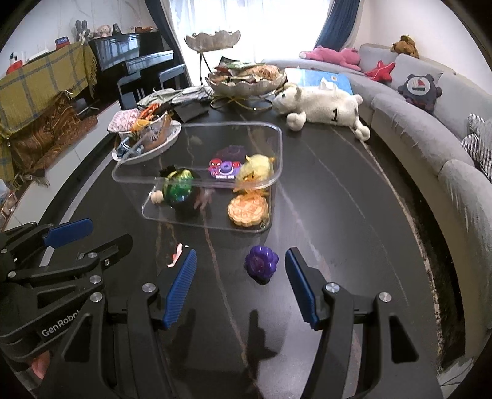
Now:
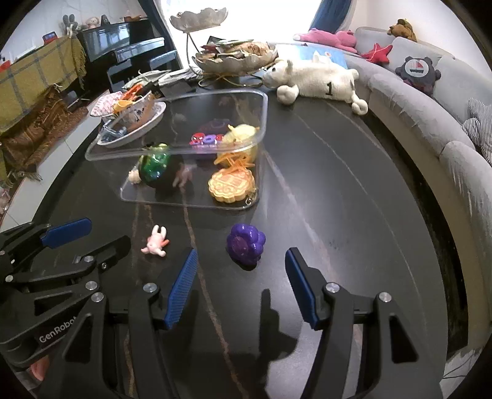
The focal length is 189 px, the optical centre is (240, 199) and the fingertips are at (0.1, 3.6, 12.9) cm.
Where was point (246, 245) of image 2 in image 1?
[263, 264]
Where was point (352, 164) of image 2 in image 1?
[353, 190]
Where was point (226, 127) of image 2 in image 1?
[243, 157]
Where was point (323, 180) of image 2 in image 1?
[326, 205]
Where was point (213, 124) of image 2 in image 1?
[229, 151]
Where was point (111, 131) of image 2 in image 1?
[129, 149]
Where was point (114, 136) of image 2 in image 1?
[132, 154]
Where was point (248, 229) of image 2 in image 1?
[265, 251]
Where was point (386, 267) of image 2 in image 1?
[379, 282]
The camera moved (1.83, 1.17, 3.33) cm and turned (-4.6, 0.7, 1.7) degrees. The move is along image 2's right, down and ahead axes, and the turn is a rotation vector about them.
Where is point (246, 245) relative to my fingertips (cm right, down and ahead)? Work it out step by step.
Match in image 1: (263, 264)
Lens distortion: small
With the camera's turn undone = (263, 264) rotated by (4.6, -0.7, -1.7) degrees = (262, 247)
Disparity in x = 262 - 246 = 16 px
Pixels from centre = 262 - 240 = 22 px
Depth = (focal length * move right - pixels from centre * move ahead) / disparity = (189 * 1.83 - 22 * 3.33) / 16 = (345.87 - 73.26) / 16 = 272.61 / 16 = 17.0 cm
Right of the camera = (x - centre x) * depth / focal length = (246 - 240) * 17.0 / 189 = 0.5 cm
Down from the camera = (y - centre y) * depth / focal length = (245 - 199) * 17.0 / 189 = 4.1 cm
From the fingertips = (right, down, depth) - fingertips = (0.5, 4.1, 17.0) - (0.1, 3.6, 12.9) = (0.4, 0.5, 4.1) cm
Between the fingers? no
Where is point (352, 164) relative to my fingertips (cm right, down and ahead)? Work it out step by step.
Match in image 1: (353, 190)
Lens distortion: too large to triangulate
Depth ≈ 25.9 cm
Right of the camera ≈ 17.8 cm
Down from the camera ≈ -5.7 cm
From the fingertips = (right, down, depth) - fingertips = (17.8, -5.7, 25.9) - (0.1, 3.6, 12.9) = (17.7, -9.3, 13.0) cm
Between the fingers? no
